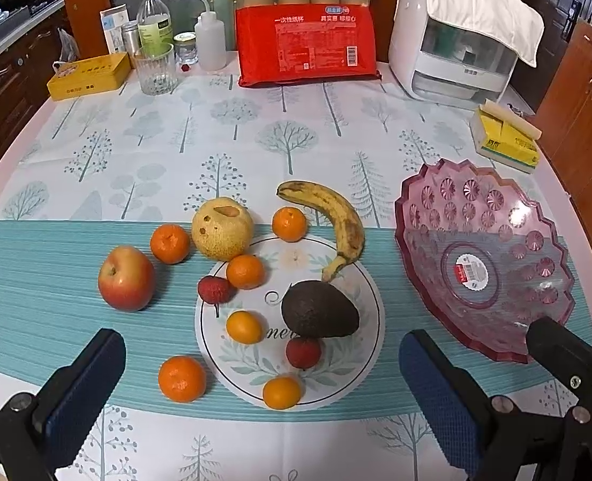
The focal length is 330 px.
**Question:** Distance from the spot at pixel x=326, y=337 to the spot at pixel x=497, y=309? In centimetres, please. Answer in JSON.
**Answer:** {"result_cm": 23.4}

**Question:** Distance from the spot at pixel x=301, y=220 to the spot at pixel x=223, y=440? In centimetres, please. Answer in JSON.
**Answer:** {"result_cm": 25.3}

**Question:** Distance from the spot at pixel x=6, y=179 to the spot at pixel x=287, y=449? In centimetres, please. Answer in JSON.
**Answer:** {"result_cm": 61.7}

